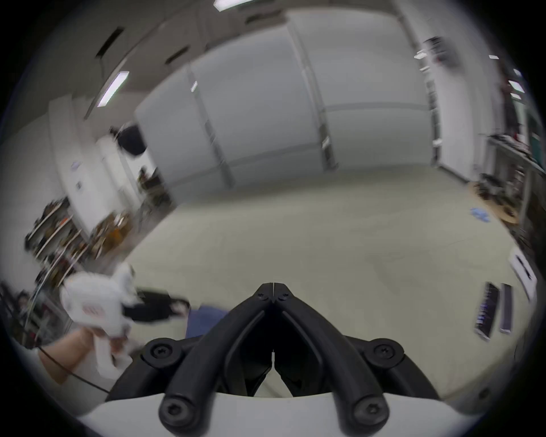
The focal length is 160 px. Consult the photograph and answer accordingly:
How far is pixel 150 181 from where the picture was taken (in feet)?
10.391

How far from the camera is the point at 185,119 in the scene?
4.161ft

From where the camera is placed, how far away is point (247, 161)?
1.452 metres

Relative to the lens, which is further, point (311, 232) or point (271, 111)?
point (271, 111)

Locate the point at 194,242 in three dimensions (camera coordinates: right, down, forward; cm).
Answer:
(-35.4, 10.8, 67.4)

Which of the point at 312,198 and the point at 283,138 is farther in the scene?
the point at 283,138

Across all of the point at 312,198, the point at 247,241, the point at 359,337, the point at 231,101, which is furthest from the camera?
the point at 231,101

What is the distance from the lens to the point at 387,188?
2.100 ft

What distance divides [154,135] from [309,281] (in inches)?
83.52

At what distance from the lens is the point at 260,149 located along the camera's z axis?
53.89 inches

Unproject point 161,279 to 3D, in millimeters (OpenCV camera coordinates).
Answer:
(-431, 236, 504)

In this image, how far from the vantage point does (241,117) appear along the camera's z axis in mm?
1226

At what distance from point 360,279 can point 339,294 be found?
6.5cm

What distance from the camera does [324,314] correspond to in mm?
295

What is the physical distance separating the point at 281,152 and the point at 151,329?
4.766ft

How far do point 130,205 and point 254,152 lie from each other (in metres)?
4.897

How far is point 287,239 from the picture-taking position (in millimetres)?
544

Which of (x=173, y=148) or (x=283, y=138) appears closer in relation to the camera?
(x=283, y=138)

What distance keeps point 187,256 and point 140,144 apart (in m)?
3.274

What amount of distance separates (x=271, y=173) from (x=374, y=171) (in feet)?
3.003

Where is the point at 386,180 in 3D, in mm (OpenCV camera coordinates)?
(599, -204, 708)

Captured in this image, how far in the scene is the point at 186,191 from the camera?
1760mm

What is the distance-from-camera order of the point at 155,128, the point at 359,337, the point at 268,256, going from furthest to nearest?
the point at 155,128
the point at 268,256
the point at 359,337
